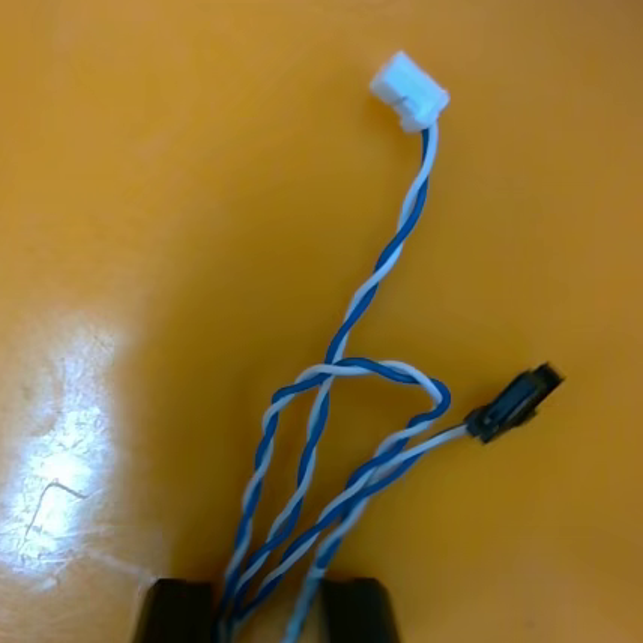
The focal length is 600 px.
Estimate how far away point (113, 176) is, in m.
0.082
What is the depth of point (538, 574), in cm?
9.3
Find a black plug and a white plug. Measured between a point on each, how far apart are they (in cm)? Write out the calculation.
Black plug: at (519, 401), depth: about 7.6 cm
White plug: at (416, 101), depth: about 7.4 cm
Difference across the image: about 4.0 cm
Depth difference = 7.6 - 7.4 = 0.2 cm
Distance = sqrt(difference across the image^2 + depth difference^2) = sqrt(4.0^2 + 0.2^2) = 4.0 cm
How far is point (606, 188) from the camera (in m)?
0.077
